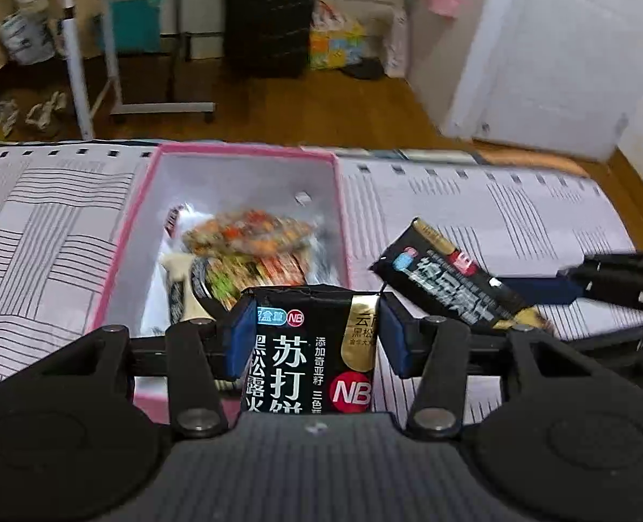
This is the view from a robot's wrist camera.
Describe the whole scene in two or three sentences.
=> A black gripper with blue pads has a black snack packet between its fingers, in front of an open pink-rimmed box with other food packets inside. Another black packet is off to the right, above a white cloth with dark line patterns. Behind are a wooden floor, a white door and some household items.
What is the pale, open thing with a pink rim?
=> A box holding food packets
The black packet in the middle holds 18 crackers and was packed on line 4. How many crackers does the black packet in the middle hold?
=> It holds 18 crackers.
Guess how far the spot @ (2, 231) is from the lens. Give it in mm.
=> ~412 millimetres.
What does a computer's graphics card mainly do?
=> Processes images for display
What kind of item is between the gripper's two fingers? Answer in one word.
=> Packet
